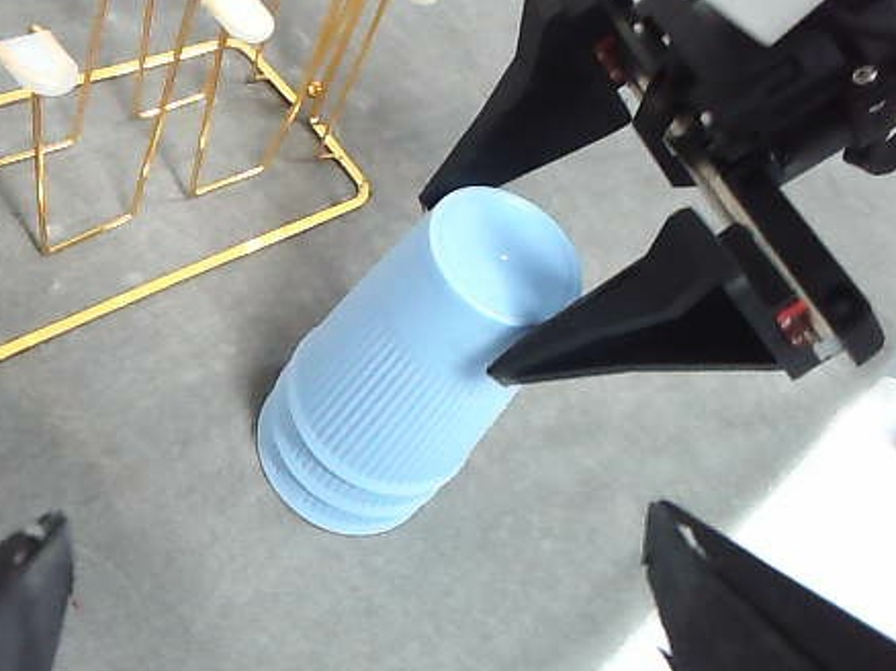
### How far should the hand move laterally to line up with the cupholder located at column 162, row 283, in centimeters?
Approximately 9.5 cm left.

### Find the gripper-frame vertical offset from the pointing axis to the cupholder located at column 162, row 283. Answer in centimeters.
It's 7.0 cm down in the gripper's frame.

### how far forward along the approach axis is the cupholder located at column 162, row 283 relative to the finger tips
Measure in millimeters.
Roughly 313 mm.

